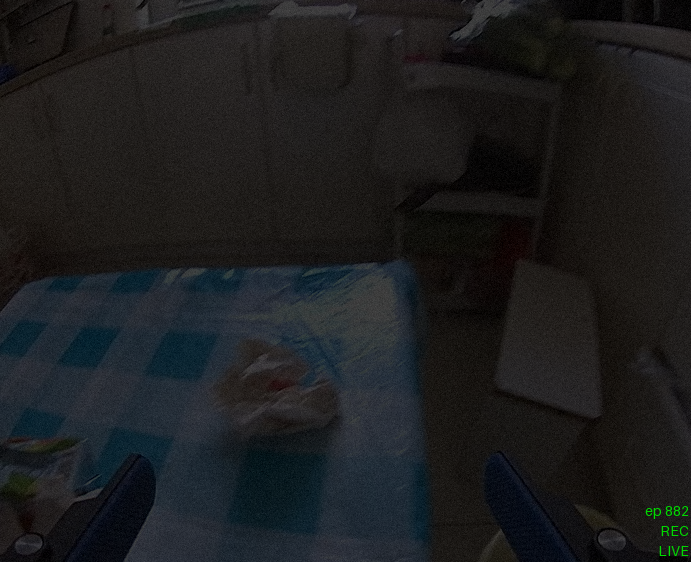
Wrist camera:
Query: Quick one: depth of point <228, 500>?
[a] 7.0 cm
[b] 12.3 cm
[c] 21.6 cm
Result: c
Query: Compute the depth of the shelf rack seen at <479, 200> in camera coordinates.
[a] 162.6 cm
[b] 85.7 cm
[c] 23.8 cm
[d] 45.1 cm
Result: b
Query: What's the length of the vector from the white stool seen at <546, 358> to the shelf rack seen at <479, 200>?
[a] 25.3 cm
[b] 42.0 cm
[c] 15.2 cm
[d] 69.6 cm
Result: b
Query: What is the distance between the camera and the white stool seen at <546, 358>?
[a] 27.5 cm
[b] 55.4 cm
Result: b
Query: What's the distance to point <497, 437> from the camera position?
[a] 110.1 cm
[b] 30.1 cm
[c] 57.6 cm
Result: c
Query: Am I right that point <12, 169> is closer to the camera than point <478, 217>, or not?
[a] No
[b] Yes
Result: a
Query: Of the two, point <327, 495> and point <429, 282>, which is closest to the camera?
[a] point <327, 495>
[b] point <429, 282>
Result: a
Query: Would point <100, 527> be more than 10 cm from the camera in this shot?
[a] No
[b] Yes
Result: a
